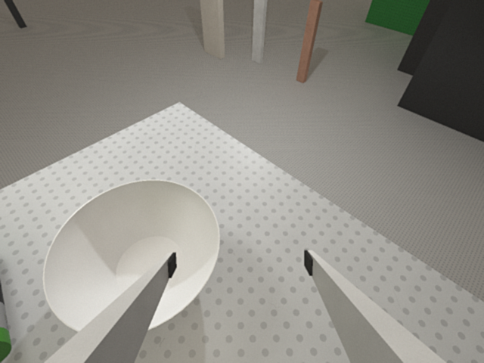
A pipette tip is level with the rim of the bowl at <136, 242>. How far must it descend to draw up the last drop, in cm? 6.1cm.
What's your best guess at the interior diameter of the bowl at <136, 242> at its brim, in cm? 17.7cm.
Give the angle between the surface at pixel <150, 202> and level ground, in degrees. 52°.
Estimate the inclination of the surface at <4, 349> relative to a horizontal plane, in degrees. 90°.
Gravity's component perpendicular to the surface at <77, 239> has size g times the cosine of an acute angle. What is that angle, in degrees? 56°.
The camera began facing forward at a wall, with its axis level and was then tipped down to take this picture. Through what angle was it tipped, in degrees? 49°.
